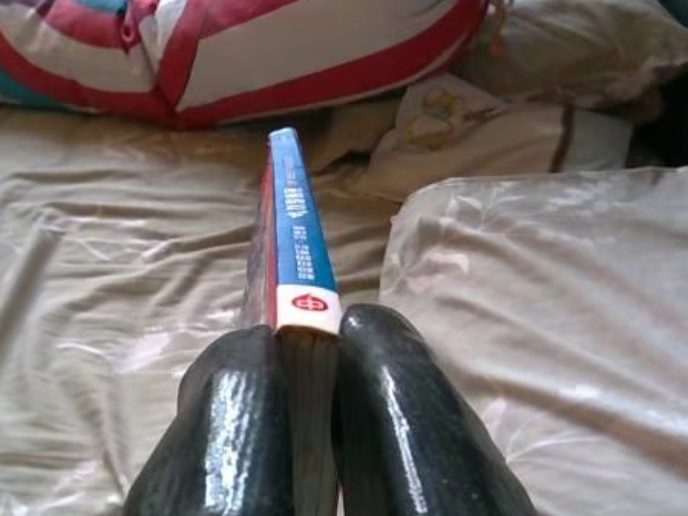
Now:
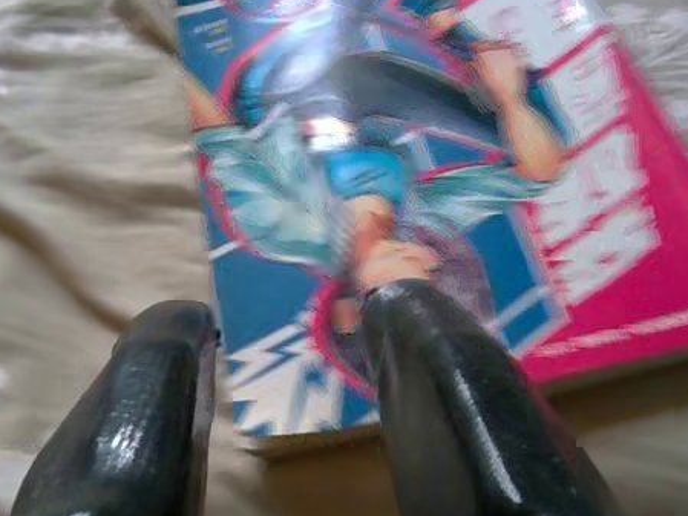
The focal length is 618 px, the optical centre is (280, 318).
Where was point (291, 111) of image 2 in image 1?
out of view
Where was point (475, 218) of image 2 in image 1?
out of view
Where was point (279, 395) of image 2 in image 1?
out of view
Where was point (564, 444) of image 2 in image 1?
on the gripper
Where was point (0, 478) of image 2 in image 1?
out of view
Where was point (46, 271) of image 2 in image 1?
out of view
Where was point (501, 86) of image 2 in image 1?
out of view
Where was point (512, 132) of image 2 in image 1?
out of view
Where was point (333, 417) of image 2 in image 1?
out of view
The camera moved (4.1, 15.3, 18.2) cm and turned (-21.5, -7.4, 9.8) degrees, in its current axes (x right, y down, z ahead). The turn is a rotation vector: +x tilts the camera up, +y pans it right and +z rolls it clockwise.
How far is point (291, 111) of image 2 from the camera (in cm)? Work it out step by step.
In image 1: out of view, so can't triangulate
Depth by eye ≈ 22.7 cm
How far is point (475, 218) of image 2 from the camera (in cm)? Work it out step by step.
In image 1: out of view, so can't triangulate
Depth by eye ≈ 19.0 cm
